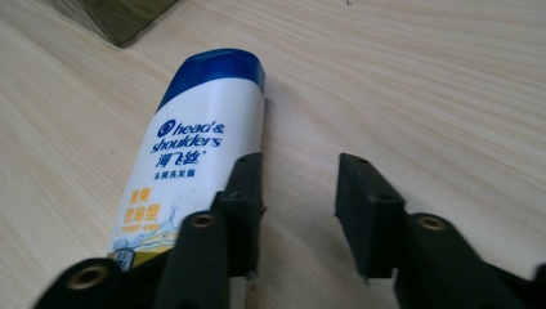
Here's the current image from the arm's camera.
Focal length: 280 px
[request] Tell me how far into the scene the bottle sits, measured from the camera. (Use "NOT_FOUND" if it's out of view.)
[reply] 111 millimetres
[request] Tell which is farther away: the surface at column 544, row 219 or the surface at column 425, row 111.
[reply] The surface at column 425, row 111
